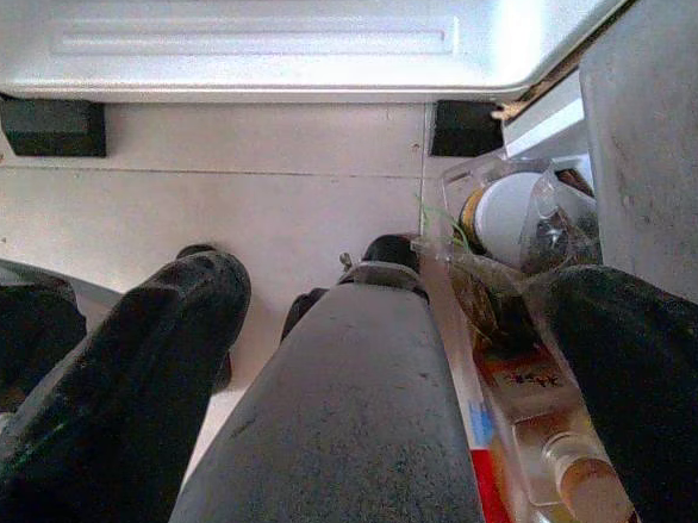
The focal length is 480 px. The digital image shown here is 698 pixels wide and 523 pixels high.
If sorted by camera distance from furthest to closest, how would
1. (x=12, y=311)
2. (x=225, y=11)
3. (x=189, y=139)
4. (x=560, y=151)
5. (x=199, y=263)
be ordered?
(x=189, y=139)
(x=225, y=11)
(x=560, y=151)
(x=12, y=311)
(x=199, y=263)

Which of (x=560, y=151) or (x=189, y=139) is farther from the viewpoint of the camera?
(x=189, y=139)

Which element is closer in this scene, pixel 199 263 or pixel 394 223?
pixel 199 263

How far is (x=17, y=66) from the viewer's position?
0.52m

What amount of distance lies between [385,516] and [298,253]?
0.52m

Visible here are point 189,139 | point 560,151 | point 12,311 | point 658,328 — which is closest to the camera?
point 658,328

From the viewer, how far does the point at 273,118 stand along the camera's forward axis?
56.2 cm

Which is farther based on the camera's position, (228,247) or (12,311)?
(228,247)

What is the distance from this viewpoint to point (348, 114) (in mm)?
551

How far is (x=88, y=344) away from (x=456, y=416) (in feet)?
0.26

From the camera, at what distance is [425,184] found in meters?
0.57

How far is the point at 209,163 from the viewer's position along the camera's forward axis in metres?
0.59

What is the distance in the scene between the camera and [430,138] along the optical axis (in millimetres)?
552

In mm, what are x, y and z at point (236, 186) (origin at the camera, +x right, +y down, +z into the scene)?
(-140, -94, 592)

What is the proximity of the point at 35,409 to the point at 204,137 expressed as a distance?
562mm

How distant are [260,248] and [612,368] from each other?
54.6 cm

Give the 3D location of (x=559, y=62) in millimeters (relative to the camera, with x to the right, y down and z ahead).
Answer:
(164, -155, 366)

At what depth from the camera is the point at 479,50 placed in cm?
46.5

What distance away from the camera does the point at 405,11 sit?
463 millimetres

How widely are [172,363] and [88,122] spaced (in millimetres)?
606

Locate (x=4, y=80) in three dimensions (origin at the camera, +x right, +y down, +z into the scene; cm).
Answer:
(-39.7, -20.8, 54.0)

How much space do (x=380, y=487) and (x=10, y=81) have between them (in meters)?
0.65

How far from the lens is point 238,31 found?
1.594 ft
